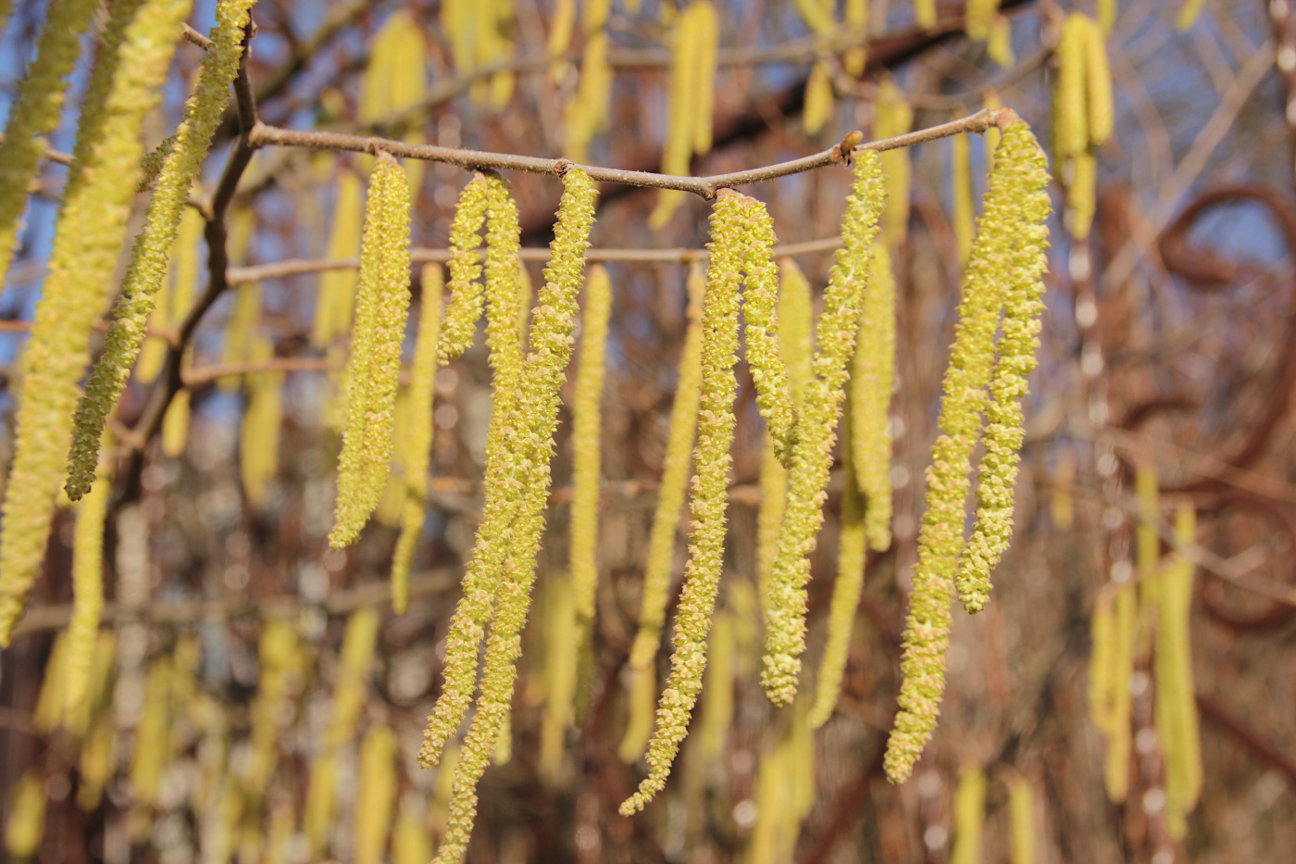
Prompt: From this photo, how wide is the drooping catkin chain @ (524, 500)?
Response: 0.7 centimetres

Prompt: Estimate the physical length of the pollen-covered catkin @ (963, 432) from the picture.
Response: 7.6 centimetres

Prompt: Determine the length of the drooping catkin chain @ (524, 500).
Response: 7.8 centimetres

